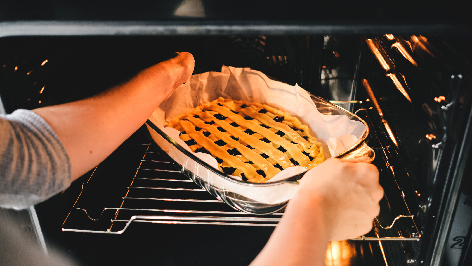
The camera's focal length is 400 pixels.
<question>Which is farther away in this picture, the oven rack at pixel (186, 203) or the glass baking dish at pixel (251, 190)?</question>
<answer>The oven rack.</answer>
